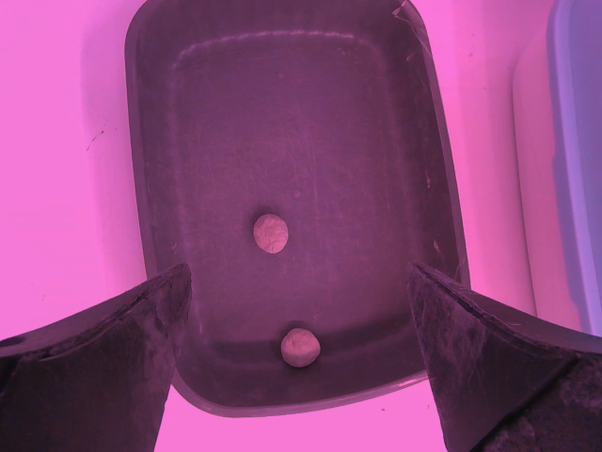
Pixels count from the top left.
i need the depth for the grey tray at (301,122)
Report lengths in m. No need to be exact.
~0.36 m

